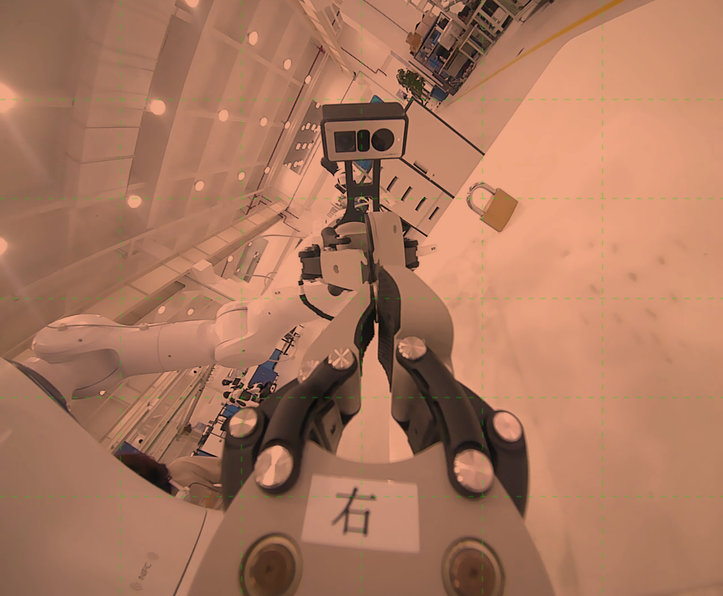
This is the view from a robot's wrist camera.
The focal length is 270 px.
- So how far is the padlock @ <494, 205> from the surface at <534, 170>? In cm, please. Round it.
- About 6 centimeters.
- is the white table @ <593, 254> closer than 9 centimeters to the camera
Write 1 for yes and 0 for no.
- 0
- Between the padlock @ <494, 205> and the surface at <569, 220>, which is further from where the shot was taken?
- The padlock @ <494, 205>.
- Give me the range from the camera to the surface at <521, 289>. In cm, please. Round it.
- About 24 centimeters.
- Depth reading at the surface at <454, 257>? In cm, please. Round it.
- About 40 centimeters.
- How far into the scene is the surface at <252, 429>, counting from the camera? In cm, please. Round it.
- About 7 centimeters.
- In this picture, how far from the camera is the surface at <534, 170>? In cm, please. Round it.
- About 32 centimeters.
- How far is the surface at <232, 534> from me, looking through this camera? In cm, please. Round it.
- About 5 centimeters.
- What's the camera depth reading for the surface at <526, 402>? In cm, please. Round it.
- About 18 centimeters.
